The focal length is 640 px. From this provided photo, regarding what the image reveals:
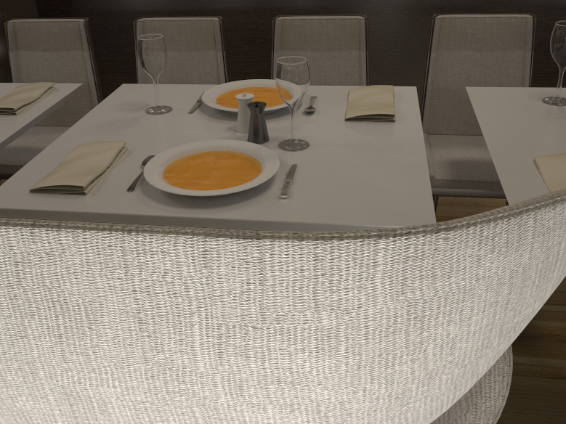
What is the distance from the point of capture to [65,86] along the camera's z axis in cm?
223

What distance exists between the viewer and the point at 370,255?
0.62m

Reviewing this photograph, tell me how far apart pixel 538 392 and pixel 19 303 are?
1685 millimetres

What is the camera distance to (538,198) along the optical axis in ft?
2.25

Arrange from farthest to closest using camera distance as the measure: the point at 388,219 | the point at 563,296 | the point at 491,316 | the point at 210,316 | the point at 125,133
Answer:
the point at 563,296
the point at 125,133
the point at 388,219
the point at 491,316
the point at 210,316

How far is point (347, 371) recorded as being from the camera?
683 millimetres

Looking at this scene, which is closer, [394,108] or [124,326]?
[124,326]

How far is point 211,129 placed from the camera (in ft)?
5.95

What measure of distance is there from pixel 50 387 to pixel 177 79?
1.99m

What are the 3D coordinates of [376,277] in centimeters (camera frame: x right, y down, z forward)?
(9, 6, 63)

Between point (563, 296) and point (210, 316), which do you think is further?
point (563, 296)

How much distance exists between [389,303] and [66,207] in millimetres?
969

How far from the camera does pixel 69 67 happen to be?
8.64ft

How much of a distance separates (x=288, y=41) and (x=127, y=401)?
1.96 m

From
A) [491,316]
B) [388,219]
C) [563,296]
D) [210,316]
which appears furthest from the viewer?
[563,296]

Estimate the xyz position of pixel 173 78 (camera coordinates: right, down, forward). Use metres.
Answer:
(-0.45, -0.54, 2.58)

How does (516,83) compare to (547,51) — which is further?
(547,51)

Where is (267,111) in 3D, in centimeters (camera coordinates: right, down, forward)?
(-5, -30, 189)

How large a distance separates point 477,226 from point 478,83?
1.93 meters

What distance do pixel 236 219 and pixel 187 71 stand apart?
1378mm

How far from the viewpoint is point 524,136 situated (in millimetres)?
1701

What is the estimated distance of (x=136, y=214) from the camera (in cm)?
138

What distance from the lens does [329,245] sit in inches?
24.2
